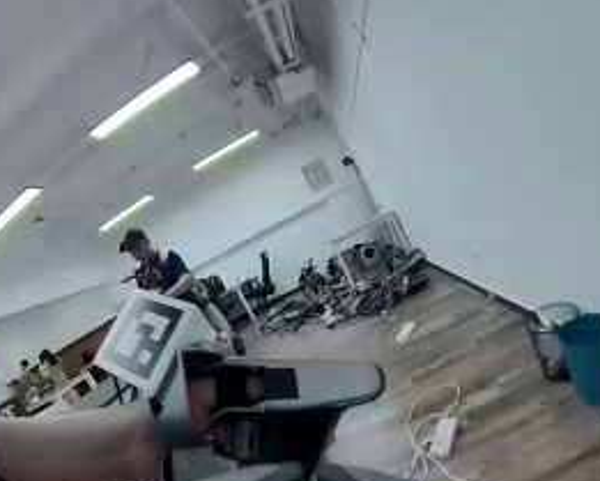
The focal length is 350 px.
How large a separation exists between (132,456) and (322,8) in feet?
11.730

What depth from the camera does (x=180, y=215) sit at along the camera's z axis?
236.71 inches

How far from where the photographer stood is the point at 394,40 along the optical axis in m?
2.029

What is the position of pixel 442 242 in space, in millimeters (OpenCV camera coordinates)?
(1343, -4, 3156)

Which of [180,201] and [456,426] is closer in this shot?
[456,426]

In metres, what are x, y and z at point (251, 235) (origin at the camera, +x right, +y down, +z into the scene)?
(-0.829, -0.089, 5.959)

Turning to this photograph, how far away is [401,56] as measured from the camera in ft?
6.819

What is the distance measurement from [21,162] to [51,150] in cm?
41.3

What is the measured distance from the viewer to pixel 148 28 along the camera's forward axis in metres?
3.312

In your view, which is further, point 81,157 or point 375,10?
point 81,157

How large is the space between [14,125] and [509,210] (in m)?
4.705

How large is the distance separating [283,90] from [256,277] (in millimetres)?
3015

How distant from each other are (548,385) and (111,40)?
4489mm

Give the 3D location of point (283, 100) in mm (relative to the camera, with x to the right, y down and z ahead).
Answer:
(-228, -2013, 4912)

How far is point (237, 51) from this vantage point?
14.063 feet

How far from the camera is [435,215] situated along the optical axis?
2.961 metres

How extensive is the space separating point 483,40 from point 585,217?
769 mm

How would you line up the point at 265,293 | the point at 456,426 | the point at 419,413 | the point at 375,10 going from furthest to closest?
the point at 265,293, the point at 375,10, the point at 419,413, the point at 456,426

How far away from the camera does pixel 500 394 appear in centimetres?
138.6

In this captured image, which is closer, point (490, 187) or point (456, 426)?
point (456, 426)

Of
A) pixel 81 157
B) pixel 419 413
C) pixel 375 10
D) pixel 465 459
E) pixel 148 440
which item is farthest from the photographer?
pixel 81 157

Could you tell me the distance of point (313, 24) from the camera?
140.88 inches

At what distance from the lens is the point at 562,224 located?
4.052ft
